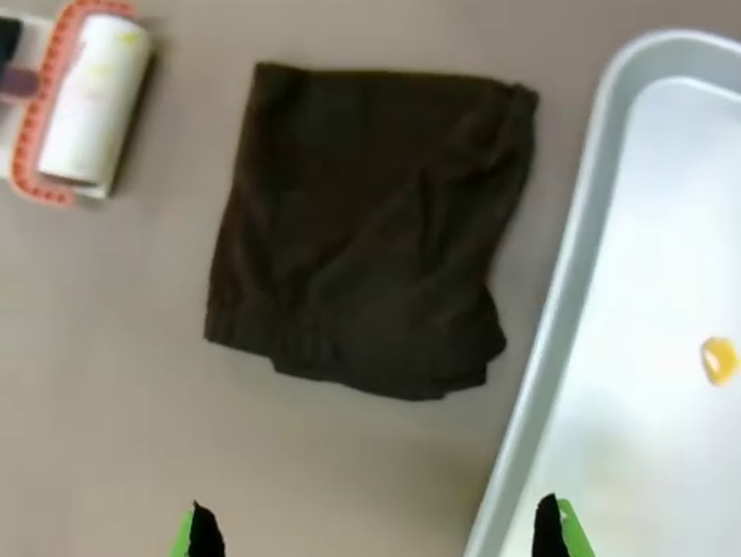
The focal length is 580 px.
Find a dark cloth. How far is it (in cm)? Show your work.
Pixel: (361, 249)
Edges: (345, 386), (394, 71)
Size in pixels = sqrt((394 - 345)^2 + (386 - 71)^2) = 319 px
Actual size: about 16.6 cm
Distance = focal length * actual size / size in pixels = 580 * 16.6 / 319 = 30.2 cm
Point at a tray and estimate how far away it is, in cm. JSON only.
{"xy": [737, 207], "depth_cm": 23.3}
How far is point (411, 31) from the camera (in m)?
0.286
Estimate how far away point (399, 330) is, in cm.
27.5
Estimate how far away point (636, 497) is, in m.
0.253
